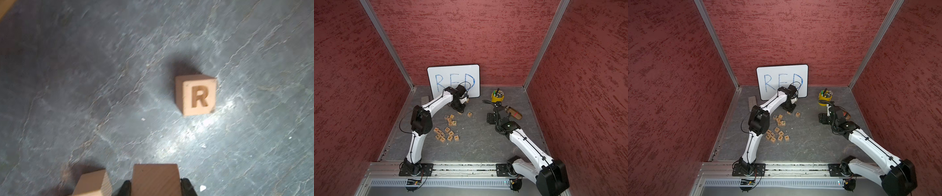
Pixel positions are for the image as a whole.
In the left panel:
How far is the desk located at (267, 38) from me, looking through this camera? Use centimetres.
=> around 15.5 cm
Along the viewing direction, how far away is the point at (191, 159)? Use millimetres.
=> around 183 mm
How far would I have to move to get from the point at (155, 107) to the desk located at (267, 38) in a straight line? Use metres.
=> around 0.132 m
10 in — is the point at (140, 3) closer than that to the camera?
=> yes
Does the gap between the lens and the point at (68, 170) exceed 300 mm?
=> no
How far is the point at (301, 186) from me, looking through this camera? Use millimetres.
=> around 215 mm
